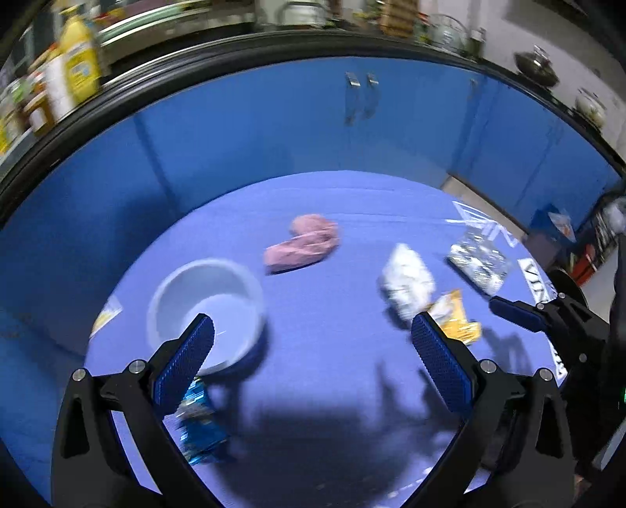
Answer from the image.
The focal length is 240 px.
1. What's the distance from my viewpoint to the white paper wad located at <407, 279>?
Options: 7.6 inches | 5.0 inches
7.6 inches
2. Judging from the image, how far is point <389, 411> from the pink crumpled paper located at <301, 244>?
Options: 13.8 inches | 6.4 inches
6.4 inches
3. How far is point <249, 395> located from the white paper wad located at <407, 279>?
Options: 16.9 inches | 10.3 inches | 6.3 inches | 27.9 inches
6.3 inches
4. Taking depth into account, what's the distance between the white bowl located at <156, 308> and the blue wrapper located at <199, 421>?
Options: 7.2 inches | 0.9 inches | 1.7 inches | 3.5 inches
3.5 inches
